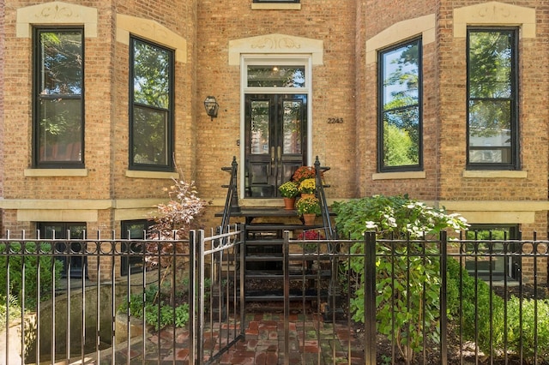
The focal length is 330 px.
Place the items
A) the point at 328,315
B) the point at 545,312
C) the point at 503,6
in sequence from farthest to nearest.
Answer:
the point at 503,6
the point at 328,315
the point at 545,312

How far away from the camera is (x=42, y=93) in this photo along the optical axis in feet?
20.0

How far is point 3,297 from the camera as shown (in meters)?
4.62

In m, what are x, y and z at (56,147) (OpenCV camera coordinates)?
(-3.98, -0.63, 6.11)

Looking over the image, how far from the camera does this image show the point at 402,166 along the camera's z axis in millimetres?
6645

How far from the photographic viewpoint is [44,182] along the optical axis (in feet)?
19.6

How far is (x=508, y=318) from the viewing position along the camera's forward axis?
3854 mm

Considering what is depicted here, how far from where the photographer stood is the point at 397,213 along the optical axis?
388 cm

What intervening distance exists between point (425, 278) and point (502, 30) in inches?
204

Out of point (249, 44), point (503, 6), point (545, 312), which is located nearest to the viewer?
point (545, 312)

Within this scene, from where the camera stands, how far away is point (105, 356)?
4.14 m

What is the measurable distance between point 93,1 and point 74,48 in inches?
35.9

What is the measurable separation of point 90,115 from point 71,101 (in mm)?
534

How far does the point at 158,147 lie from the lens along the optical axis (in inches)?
273

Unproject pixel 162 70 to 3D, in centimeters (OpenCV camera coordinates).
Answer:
(-232, -232, 695)

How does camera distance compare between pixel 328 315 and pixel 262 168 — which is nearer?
pixel 328 315

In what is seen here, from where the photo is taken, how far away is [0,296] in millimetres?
4617

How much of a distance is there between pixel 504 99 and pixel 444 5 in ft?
6.57

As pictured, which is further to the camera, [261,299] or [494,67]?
[494,67]

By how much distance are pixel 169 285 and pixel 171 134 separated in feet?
10.1

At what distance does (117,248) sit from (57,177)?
163 centimetres

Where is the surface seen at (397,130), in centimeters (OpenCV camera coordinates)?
(249, -105, 677)

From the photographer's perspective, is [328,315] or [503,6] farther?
[503,6]
